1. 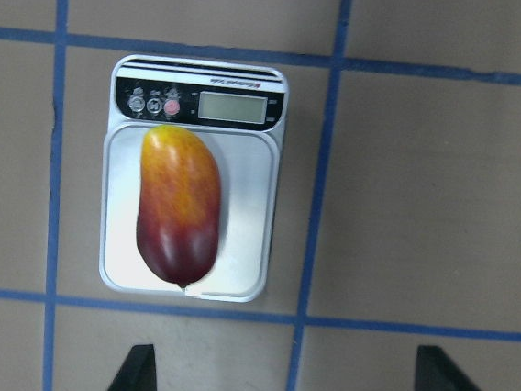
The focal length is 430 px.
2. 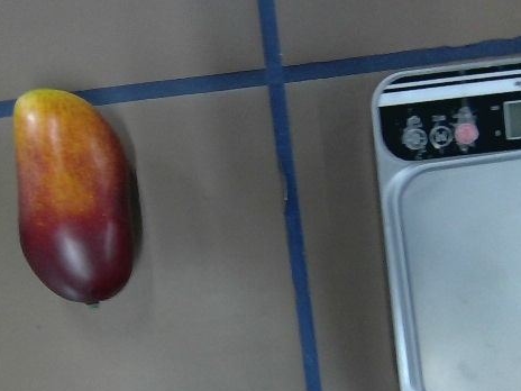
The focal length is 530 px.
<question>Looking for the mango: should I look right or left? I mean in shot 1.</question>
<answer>left</answer>
